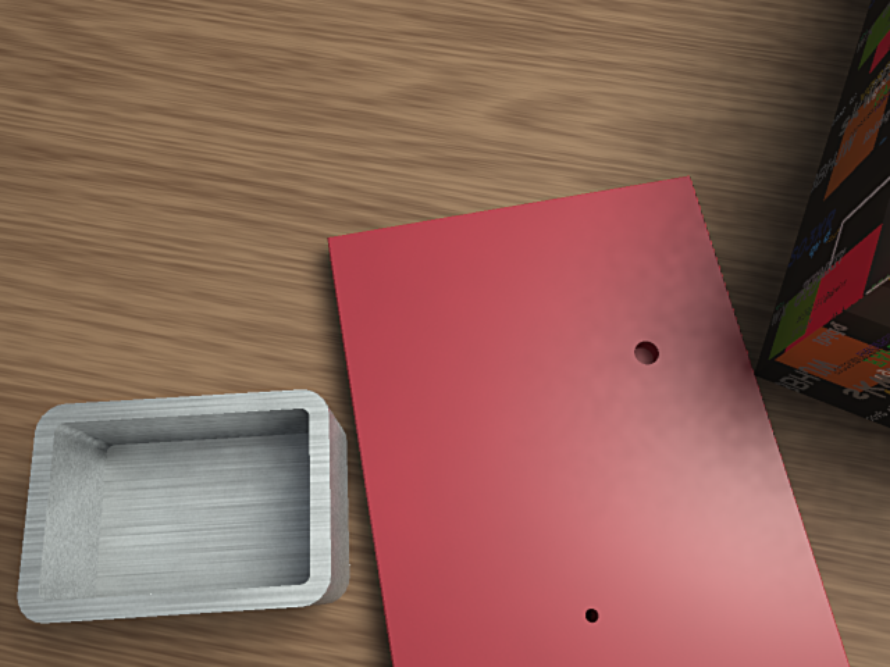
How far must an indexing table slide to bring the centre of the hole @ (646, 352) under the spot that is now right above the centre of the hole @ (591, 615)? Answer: approx. 8 cm
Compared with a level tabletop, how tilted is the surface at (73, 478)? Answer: approx. 90 degrees
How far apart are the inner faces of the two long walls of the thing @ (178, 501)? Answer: approx. 5 cm
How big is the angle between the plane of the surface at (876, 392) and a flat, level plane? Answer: approx. 90 degrees
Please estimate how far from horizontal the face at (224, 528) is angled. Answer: approx. 0 degrees
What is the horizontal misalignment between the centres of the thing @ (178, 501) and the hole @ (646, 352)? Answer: approx. 15 cm
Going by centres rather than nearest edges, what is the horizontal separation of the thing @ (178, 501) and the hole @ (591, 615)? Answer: approx. 12 cm
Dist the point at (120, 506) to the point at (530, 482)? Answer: approx. 13 cm
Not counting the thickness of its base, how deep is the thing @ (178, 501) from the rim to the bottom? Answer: approx. 3 cm
